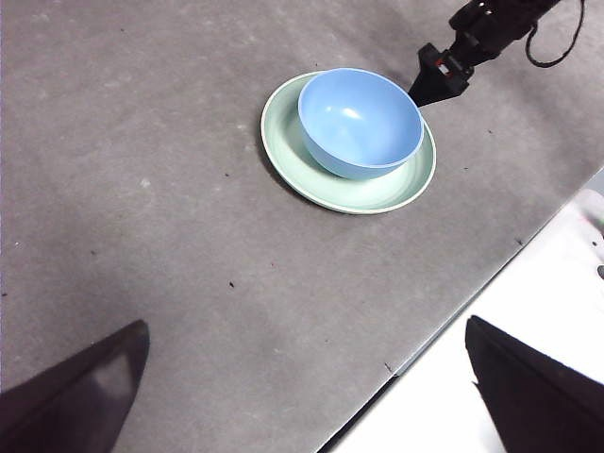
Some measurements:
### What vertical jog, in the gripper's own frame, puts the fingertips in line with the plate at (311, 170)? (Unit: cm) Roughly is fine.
down by 3

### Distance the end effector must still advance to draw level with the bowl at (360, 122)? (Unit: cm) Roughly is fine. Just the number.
42

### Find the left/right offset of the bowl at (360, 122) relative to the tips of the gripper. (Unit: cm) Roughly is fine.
right by 6

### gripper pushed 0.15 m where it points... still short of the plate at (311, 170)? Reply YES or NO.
YES

